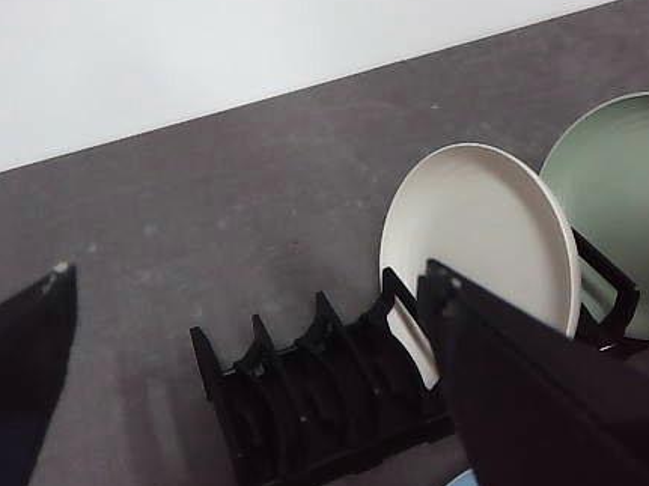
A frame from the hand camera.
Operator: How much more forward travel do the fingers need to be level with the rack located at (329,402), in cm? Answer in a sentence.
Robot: Projected onto the approach axis, the distance from the fingertips to the rack located at (329,402) comes to 32.1cm.
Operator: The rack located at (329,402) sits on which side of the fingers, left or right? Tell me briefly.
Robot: The rack located at (329,402) lies to the gripper's right.
